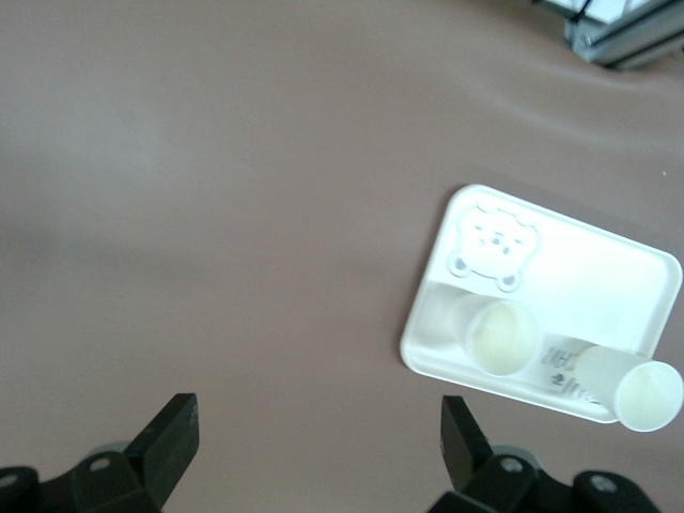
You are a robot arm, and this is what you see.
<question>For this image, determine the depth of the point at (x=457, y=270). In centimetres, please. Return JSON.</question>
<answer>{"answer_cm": 46.1}</answer>
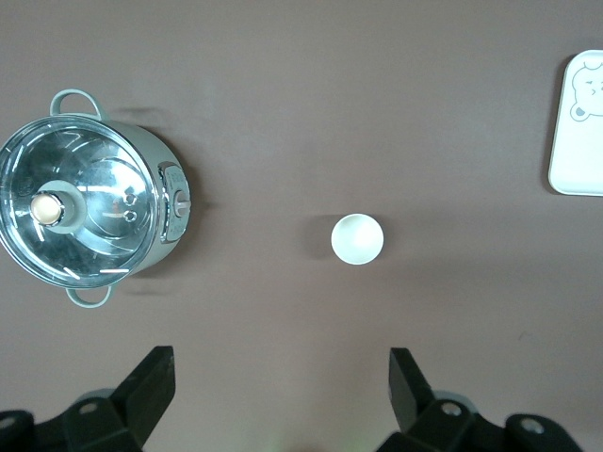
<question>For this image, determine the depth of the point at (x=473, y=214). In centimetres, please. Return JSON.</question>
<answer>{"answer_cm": 61.2}</answer>
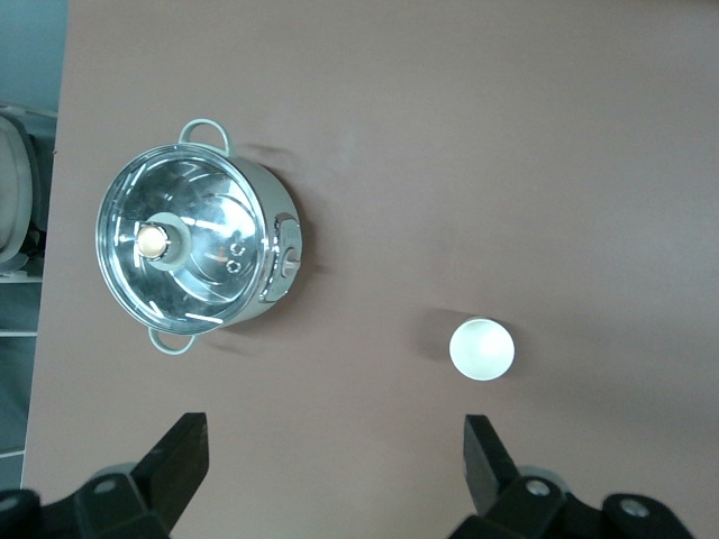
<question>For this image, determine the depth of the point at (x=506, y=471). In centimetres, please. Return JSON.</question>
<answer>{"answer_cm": 11.5}</answer>
